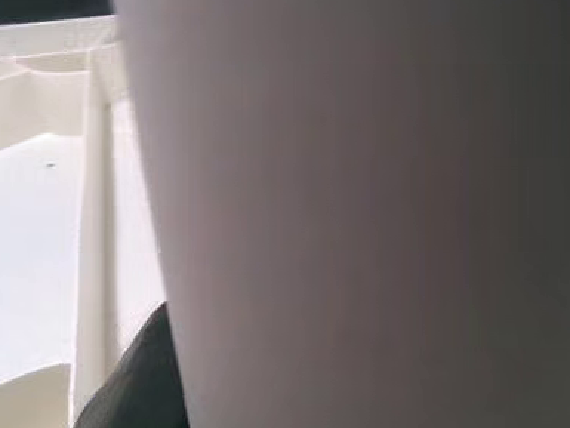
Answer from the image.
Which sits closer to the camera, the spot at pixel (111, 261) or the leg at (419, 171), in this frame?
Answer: The leg at (419, 171) is in front.
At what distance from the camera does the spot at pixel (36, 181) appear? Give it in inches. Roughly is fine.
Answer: It's roughly 10in from the lens.
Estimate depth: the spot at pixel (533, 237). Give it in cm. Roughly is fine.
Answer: The camera is 5cm from the spot at pixel (533, 237).
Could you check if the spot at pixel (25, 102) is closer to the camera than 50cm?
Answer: yes
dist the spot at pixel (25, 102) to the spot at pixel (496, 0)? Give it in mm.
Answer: ~272mm
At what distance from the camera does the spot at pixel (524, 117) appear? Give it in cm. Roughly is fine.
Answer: Somewhere near 4cm.
